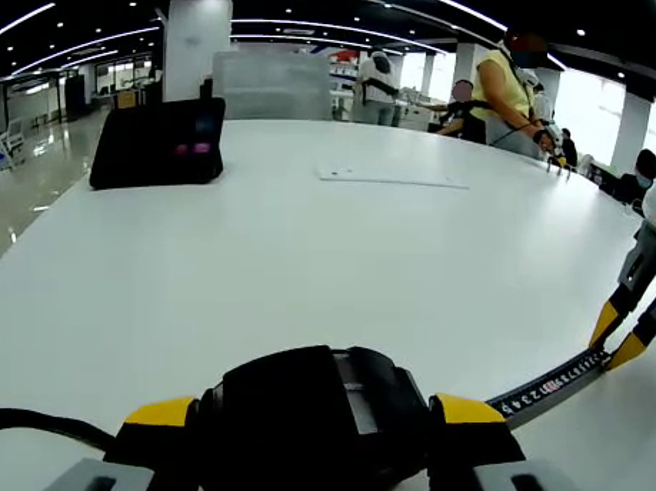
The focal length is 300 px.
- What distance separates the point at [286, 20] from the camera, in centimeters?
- 528.9 centimeters.
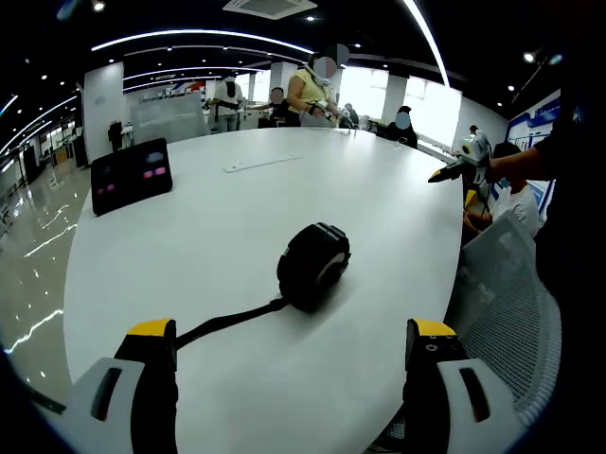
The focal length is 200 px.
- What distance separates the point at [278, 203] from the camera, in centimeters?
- 42.0 centimeters.
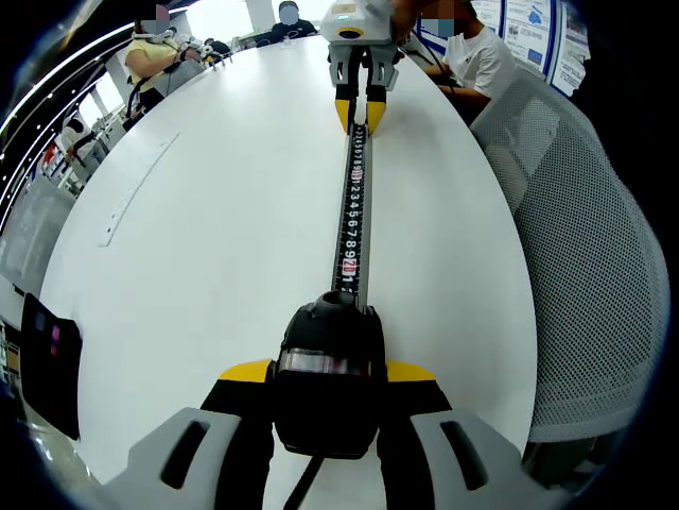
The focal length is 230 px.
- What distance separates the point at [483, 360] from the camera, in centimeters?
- 14.2 centimeters.
